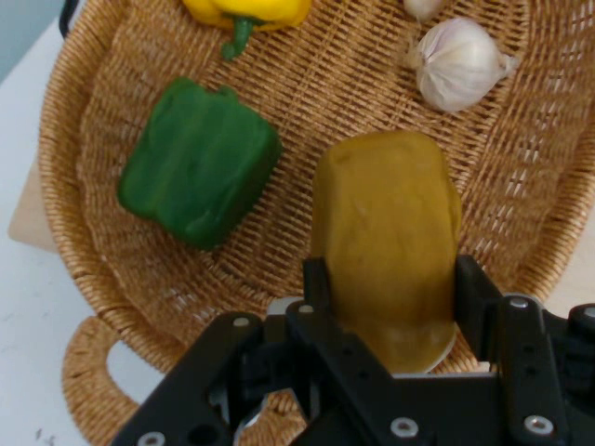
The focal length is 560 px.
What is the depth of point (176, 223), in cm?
28.0
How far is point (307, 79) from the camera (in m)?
0.340
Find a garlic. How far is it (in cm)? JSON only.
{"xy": [457, 60], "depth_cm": 29.5}
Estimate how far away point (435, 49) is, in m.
0.301
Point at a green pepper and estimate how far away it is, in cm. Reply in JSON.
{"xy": [196, 163], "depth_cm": 27.7}
